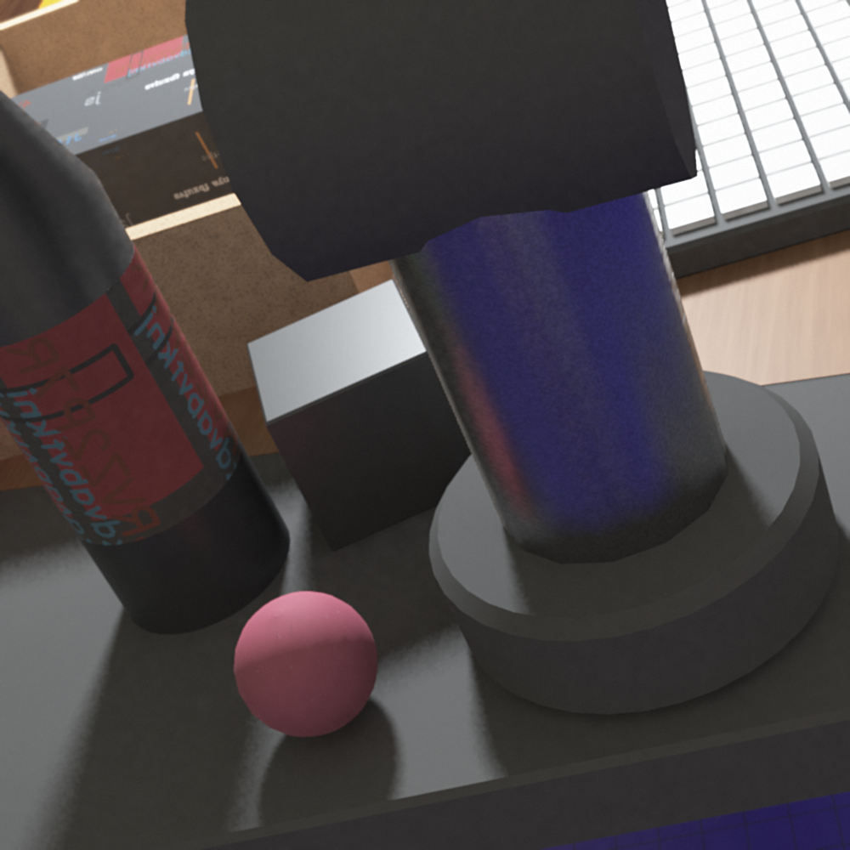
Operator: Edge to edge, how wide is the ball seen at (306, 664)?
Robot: 1.5 inches
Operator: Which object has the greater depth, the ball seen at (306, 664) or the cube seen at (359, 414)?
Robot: the cube
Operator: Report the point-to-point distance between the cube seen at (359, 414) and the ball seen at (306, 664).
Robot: 3.6 inches
